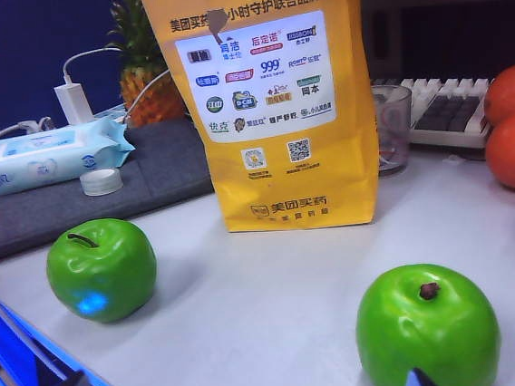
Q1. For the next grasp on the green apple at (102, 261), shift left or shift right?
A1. Left

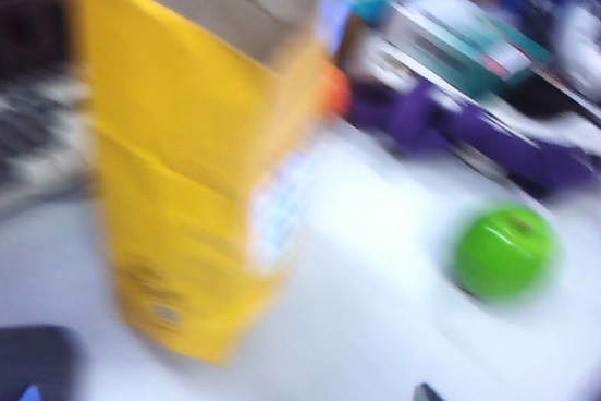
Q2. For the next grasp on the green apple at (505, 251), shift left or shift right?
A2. Right

